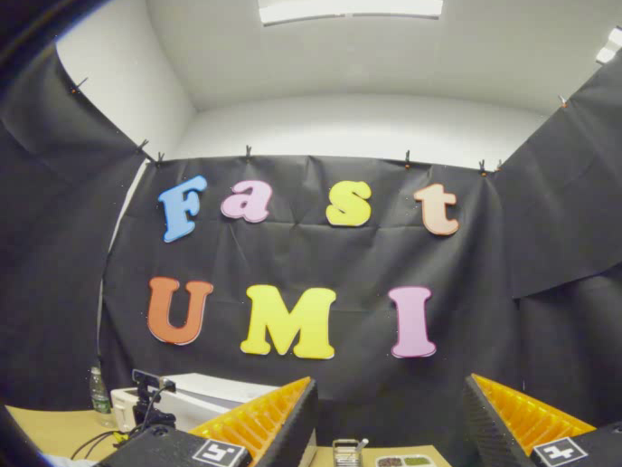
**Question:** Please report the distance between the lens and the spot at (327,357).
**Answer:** I'd estimate 97.4 cm.

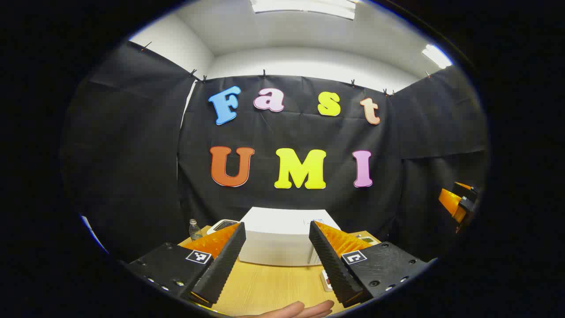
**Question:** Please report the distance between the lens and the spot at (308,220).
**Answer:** I'd estimate 52.8 cm.

